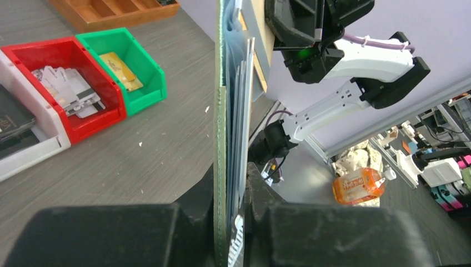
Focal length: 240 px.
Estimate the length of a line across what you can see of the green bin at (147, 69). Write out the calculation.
Real size ≈ 18.7 cm
Edges: (104, 30), (152, 105)
Size in the image = √((152 − 104)² + (105 − 30)²) = 89 px
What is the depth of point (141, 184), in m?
0.49
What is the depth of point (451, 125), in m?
0.82
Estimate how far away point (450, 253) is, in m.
3.50
